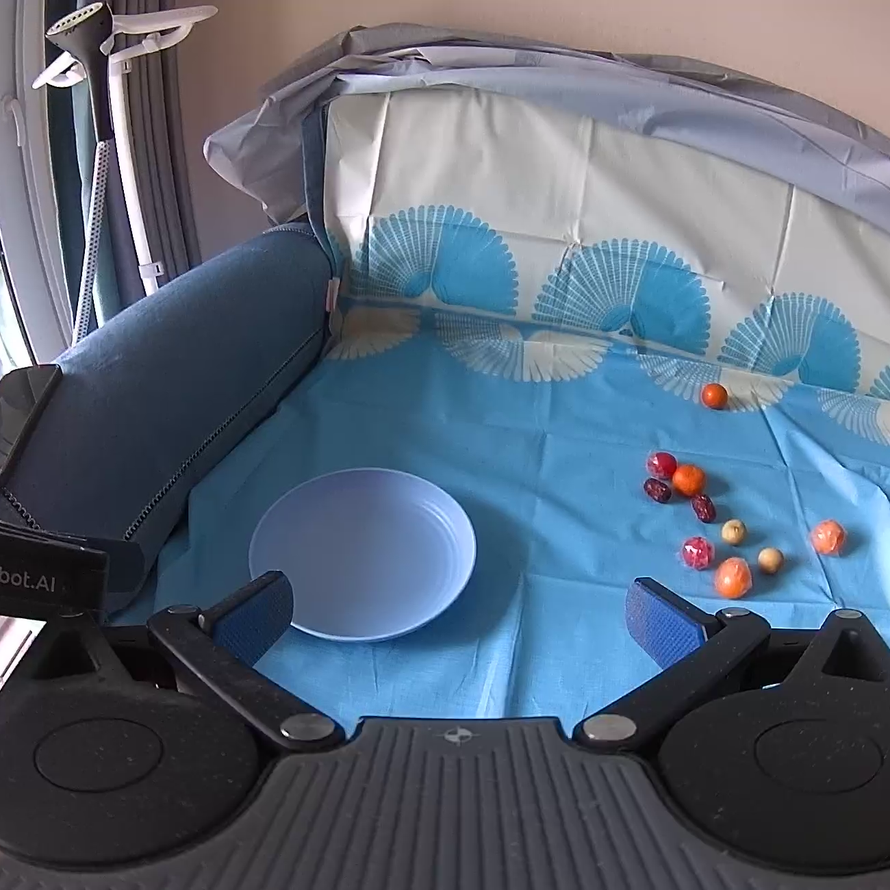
**Question:** is the small orange at (687, 480) left or right of the blue cloth at (542, 465) in this picture? Answer in JSON.
**Answer:** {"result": "right"}

**Question:** camera frame: the location of the pale blue plate at (375, 551) relative to the blue cloth at (542, 465), as left/right, up/down, forward/back distances? In millimetres, please. Roughly is fine. Positive means left and down and forward. Answer in JSON.
**Answer:** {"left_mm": 163, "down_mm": 75, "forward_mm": -107}

**Question:** In terms of width, is the pale blue plate at (375, 551) larger than 300 millimeters? Answer in JSON.
**Answer:** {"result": false}

